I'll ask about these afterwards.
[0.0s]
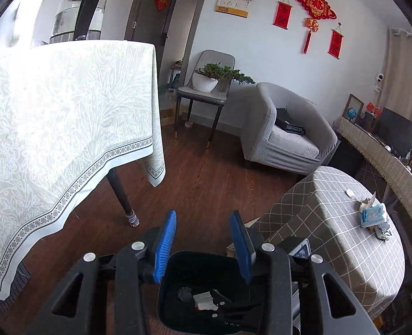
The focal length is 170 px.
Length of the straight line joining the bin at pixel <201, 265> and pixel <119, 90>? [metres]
Approximately 0.497 metres.
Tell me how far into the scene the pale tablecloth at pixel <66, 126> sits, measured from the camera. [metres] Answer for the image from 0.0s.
Approximately 0.187 metres.
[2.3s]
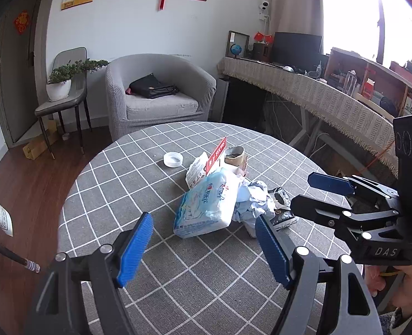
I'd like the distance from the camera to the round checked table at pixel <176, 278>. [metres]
Approximately 0.134 metres.
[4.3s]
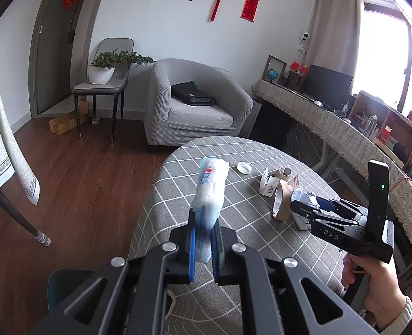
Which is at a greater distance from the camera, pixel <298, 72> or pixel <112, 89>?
Pixel <298, 72>.
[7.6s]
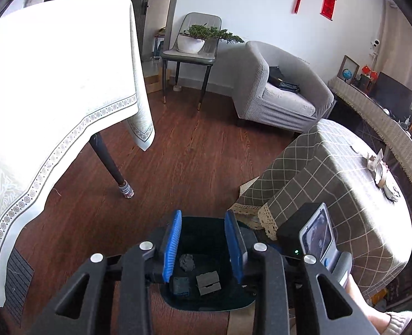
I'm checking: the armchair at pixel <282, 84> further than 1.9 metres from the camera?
No.
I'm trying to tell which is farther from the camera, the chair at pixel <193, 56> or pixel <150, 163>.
The chair at pixel <193, 56>.
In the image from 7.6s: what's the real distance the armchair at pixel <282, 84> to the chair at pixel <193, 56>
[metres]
Approximately 0.694 metres.
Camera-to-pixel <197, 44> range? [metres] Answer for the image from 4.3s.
Approximately 1.262 metres.
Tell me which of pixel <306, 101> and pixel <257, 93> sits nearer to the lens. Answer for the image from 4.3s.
Pixel <306, 101>.
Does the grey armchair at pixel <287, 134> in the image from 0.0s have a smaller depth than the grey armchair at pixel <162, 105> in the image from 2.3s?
No.
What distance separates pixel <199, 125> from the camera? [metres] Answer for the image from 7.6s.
Approximately 1.176 metres.
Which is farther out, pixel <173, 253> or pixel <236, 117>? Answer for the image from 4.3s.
Pixel <236, 117>.
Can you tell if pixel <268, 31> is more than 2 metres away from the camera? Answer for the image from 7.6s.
No.
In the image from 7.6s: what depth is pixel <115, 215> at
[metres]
Approximately 0.623 metres.
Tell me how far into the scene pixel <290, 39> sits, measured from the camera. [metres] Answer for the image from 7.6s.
Approximately 1.130 metres.
